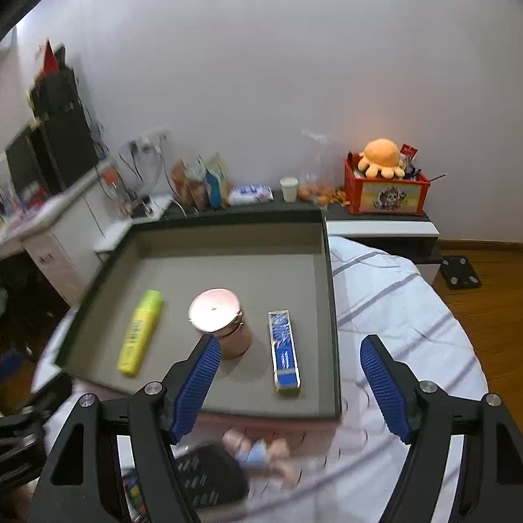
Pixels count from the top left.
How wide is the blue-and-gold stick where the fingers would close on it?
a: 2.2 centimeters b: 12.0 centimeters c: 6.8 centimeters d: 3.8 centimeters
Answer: a: 2.2 centimeters
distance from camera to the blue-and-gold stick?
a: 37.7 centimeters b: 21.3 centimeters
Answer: b: 21.3 centimeters
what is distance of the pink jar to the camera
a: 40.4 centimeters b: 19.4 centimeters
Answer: b: 19.4 centimeters
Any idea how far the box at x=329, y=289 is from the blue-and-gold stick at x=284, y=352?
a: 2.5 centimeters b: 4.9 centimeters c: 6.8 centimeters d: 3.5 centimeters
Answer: c: 6.8 centimeters
